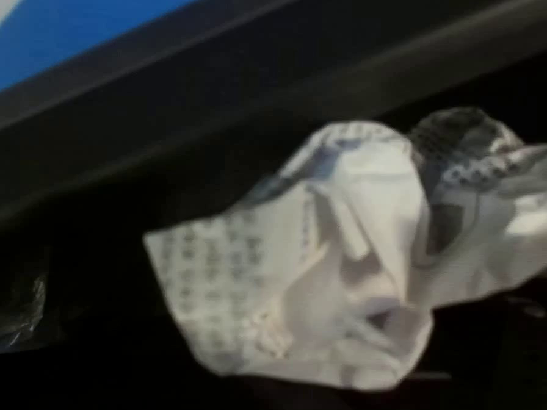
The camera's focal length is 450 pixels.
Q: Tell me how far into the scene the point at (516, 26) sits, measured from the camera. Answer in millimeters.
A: 68
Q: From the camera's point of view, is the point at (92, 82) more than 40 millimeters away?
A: yes
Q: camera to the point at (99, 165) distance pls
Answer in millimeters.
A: 77
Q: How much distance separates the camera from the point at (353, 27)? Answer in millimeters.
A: 70
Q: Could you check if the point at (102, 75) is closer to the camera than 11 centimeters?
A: yes
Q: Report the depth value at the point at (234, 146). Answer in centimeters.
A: 7.7
